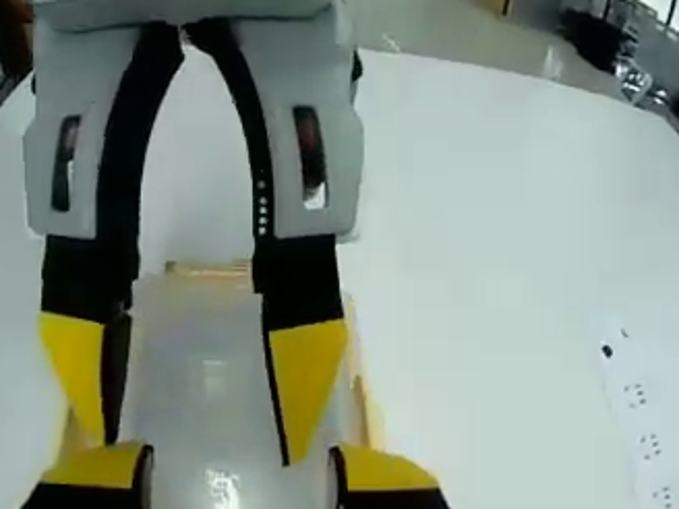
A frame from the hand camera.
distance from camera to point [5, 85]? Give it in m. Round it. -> 0.99 m
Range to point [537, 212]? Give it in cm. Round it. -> 40 cm
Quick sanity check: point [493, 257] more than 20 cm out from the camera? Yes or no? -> yes
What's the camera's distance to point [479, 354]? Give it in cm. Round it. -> 27 cm
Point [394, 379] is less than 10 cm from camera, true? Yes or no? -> no
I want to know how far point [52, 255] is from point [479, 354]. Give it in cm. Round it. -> 25 cm
